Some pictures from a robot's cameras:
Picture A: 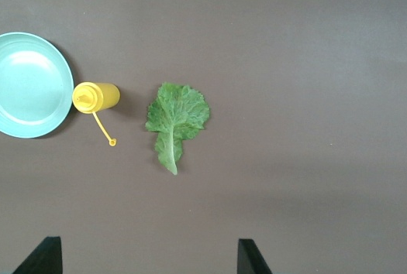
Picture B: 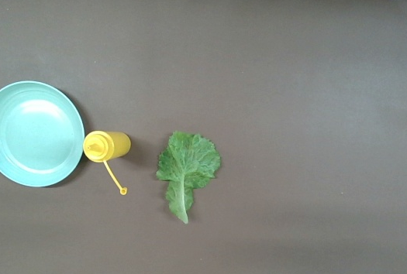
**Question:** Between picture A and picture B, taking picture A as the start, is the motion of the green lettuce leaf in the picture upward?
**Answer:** no

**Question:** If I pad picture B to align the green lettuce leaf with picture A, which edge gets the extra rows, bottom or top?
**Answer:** bottom

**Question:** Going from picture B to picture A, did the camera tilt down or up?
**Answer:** down

